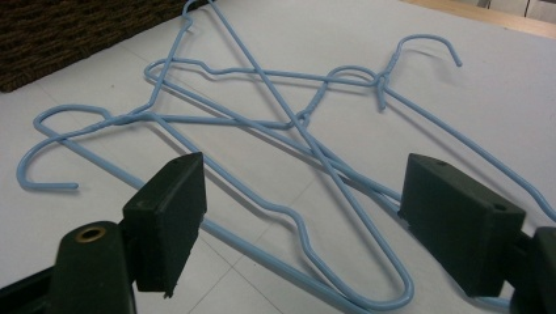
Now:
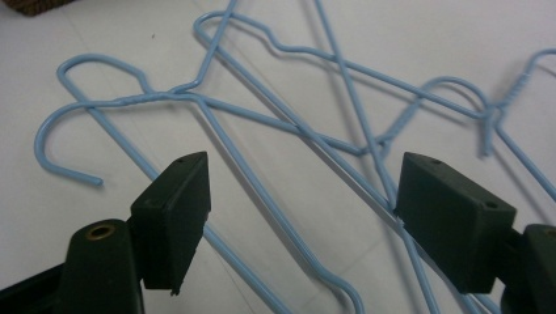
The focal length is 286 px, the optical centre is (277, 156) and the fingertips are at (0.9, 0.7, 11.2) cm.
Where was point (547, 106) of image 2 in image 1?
[419, 70]
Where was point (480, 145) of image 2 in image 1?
[379, 104]
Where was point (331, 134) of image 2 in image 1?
[261, 118]
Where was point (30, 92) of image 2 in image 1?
[11, 140]
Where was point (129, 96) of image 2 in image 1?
[95, 123]
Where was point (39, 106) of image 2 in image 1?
[20, 148]
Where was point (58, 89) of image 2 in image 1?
[35, 134]
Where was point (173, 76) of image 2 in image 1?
[131, 107]
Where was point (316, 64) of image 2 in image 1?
[244, 79]
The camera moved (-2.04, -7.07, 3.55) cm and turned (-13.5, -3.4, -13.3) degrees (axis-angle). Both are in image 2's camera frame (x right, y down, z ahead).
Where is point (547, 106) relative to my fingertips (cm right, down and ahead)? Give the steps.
In image 1: (419, 70)
Lens distortion: small
Without the rotation = (419, 70) rotated by (13.5, 3.4, 13.3) degrees = (482, 29)
Shift in y = 29 - 106 = -77 px
Pixels from centre = 29 - 156 = -127 px
Depth = (focal length × move down - pixels from centre × move ahead) / shift = (286 × (-7.07) - (-127) × 3.55) / (-77) = (-2022.02 - (-450.85)) / (-77) = -1571.17 / (-77) = 20.4 cm
Right of the camera = (x - centre x) × depth / focal length = (547 - 277) × 20.4 / 286 = 19.3 cm
Down from the camera = (y - centre y) × depth / focal length = (106 - 156) × 20.4 / 286 = -3.6 cm
From the fingertips = (right, down, depth) - fingertips = (19.3, -3.6, 20.4) - (0.9, 0.7, 11.2) = (18.4, -4.3, 9.2) cm
Between the fingers? no
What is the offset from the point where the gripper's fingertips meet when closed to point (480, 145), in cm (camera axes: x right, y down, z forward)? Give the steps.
In image 1: (379, 104)
Lens distortion: small
Without the rotation = (379, 104) rotated by (13.5, 3.4, 13.3) degrees = (424, 58)
Shift in y = 58 - 145 = -87 px
Pixels from centre = 58 - 156 = -98 px
Depth = (focal length × move down - pixels from centre × move ahead) / shift = (286 × (-7.07) - (-98) × 3.55) / (-87) = (-2022.02 - (-347.9)) / (-87) = -1674.12 / (-87) = 19.2 cm
Right of the camera ≈ 13.8 cm
Down from the camera ≈ -0.7 cm
From the fingertips = (right, down, depth) - fingertips = (13.8, -0.7, 19.2) - (0.9, 0.7, 11.2) = (12.9, -1.4, 8.0) cm
Between the fingers? no
